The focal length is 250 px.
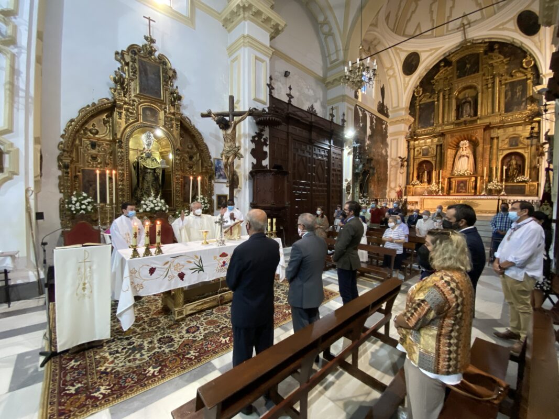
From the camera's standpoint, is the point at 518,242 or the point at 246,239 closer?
the point at 518,242

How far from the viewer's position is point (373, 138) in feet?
51.6

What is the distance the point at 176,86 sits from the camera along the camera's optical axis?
7.32 meters

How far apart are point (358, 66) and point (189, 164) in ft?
22.9

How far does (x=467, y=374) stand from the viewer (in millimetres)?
1892

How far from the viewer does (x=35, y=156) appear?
494 cm

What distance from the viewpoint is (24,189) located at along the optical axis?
4.64 metres

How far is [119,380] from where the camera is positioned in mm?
2580

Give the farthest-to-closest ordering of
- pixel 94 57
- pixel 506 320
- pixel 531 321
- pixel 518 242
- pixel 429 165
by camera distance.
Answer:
pixel 429 165
pixel 94 57
pixel 506 320
pixel 518 242
pixel 531 321

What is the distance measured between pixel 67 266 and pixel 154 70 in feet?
19.8

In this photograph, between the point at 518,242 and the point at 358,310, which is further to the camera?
the point at 518,242

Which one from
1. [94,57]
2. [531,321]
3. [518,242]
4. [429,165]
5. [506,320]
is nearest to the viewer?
[531,321]

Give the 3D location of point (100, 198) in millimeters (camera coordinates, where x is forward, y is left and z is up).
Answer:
(6113, 4464, 281)

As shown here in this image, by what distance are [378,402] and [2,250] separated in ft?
21.0

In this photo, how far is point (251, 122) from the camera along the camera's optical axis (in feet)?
27.5

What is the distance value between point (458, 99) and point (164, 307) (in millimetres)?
22123

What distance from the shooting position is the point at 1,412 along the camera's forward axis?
2.19 meters

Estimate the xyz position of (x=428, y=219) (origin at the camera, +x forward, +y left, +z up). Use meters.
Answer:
(7.20, -4.37, -0.30)

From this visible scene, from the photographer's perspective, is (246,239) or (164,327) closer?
(164,327)

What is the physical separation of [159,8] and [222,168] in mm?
4808

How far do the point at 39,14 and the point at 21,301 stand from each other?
5.73m

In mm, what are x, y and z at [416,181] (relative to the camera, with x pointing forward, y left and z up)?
(18266, -10218, 2086)

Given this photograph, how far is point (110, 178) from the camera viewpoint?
6.21m
